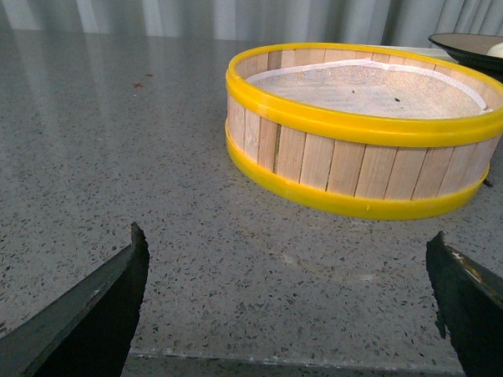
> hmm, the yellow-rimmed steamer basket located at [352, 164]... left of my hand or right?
It's right for the yellow-rimmed steamer basket located at [352, 164].
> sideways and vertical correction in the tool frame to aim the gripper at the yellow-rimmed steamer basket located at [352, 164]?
Aligning the claw with the yellow-rimmed steamer basket located at [352, 164] in the gripper frame takes 4.9 centimetres to the right and 2.1 centimetres down.
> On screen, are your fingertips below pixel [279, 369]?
No.
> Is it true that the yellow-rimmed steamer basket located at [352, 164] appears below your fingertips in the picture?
No.
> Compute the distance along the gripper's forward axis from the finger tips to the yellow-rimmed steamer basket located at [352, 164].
10.0 centimetres more.
